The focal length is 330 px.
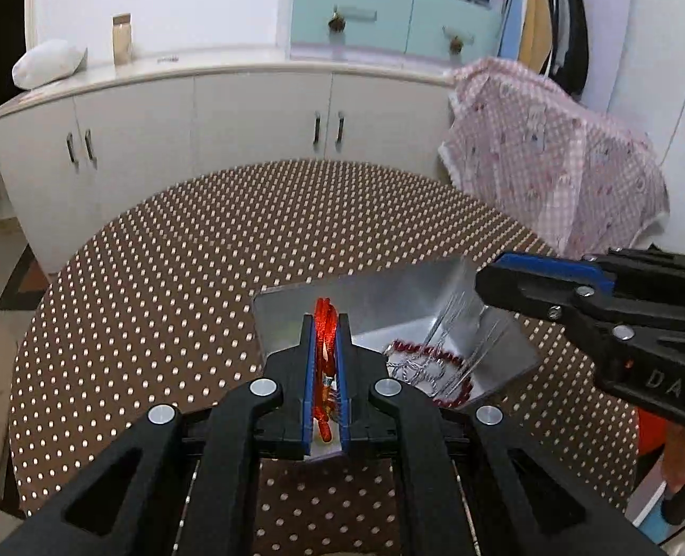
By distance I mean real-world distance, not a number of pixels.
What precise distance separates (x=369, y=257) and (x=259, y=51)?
3.282 feet

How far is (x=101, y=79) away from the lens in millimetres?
597

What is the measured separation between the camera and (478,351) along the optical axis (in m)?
0.21

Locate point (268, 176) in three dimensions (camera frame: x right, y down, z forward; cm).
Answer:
(-9.0, -12.3, 37.8)

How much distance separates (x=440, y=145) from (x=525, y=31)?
0.56 metres

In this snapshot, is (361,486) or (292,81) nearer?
(361,486)

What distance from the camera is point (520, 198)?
0.80m

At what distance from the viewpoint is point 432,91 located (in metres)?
0.85

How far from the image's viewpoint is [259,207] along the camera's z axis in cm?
33.1

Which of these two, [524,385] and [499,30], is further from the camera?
[499,30]

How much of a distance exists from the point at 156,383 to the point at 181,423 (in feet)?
0.48

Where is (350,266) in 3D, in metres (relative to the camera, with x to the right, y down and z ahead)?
(0.007, -0.010, 0.285)

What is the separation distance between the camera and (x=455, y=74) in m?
0.84

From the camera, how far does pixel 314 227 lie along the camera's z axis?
31.8 centimetres

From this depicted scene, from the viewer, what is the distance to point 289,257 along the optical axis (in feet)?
0.93

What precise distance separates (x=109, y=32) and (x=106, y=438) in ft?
4.56

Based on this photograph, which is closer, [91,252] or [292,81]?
[91,252]

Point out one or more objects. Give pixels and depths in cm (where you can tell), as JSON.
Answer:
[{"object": "red braided cord bracelet", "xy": [326, 326]}, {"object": "shiny metal tin", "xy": [408, 294], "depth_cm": 21.6}]
